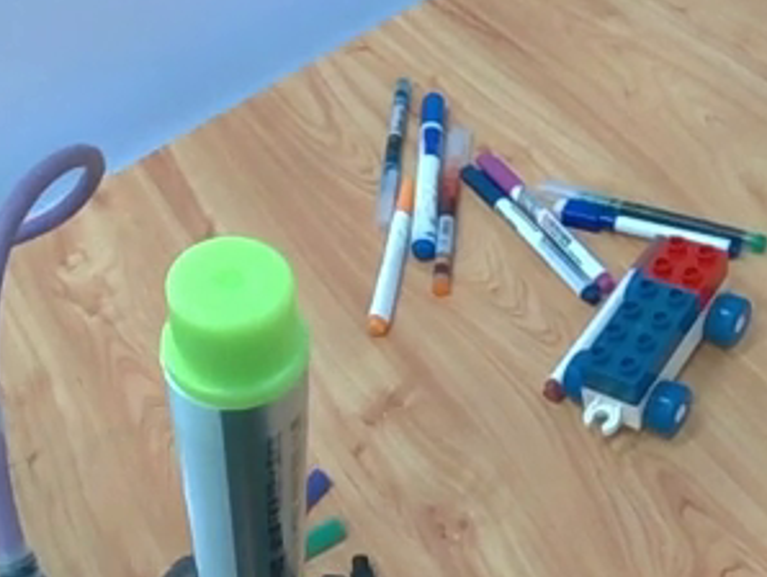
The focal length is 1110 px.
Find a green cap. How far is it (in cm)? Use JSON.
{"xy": [232, 336], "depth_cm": 8.4}
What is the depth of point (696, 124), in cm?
68.0
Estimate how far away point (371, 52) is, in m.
0.81
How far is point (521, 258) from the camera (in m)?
0.66
